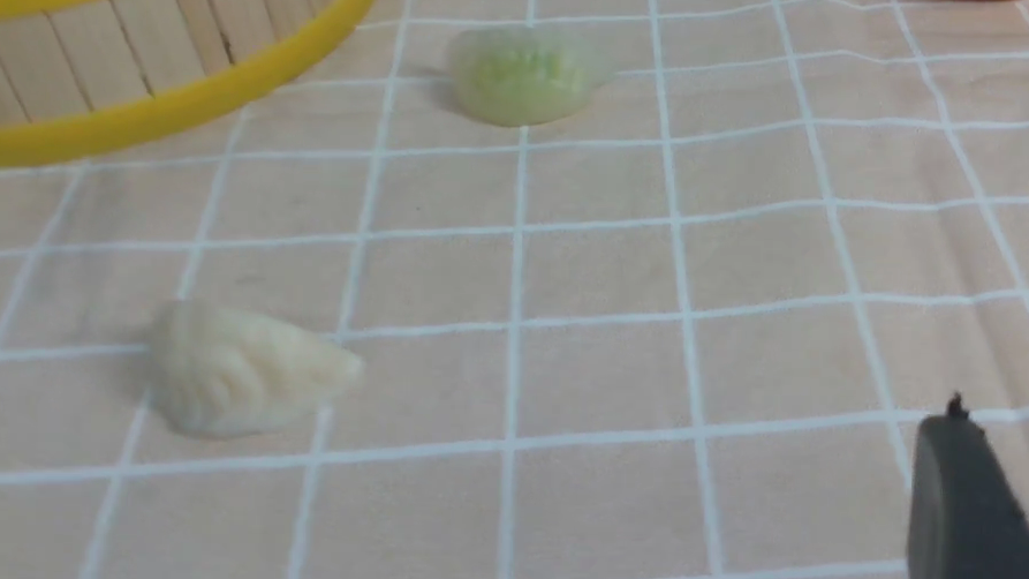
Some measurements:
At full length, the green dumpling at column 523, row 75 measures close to 5.7 cm.
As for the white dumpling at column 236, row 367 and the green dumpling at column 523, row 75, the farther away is the green dumpling.
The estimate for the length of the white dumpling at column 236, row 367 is 4.9 cm.
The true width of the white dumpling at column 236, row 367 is 3.3 cm.
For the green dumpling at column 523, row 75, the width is 3.4 cm.
